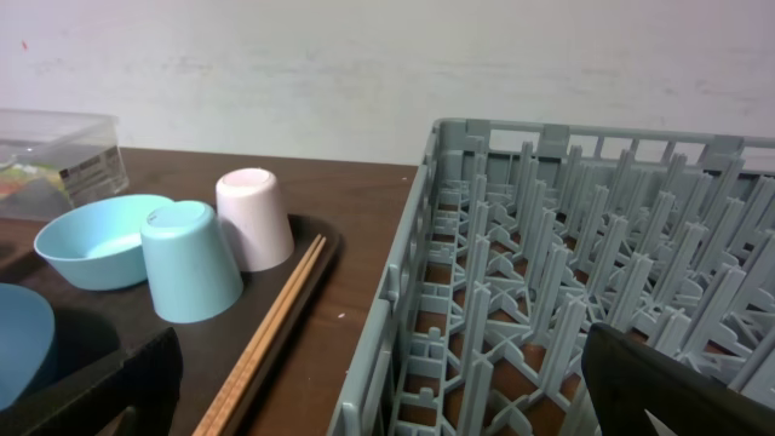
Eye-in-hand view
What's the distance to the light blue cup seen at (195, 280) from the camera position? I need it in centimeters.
31.2 cm
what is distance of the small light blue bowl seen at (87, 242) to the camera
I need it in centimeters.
40.4 cm
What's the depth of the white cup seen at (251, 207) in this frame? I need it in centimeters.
35.7 cm
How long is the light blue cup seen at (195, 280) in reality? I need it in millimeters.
100 mm
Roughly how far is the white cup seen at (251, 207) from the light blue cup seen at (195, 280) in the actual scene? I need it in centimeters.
8.0 cm
